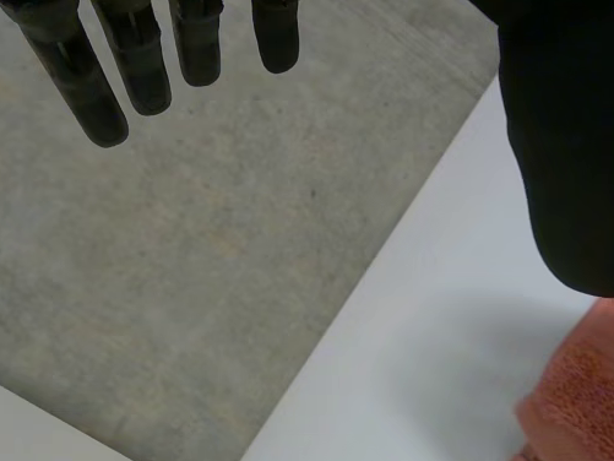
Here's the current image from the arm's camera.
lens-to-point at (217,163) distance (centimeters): 52.4
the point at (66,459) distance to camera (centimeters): 45.0
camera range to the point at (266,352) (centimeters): 54.5
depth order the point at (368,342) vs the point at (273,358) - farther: point at (273,358)
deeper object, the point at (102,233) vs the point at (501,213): point at (102,233)
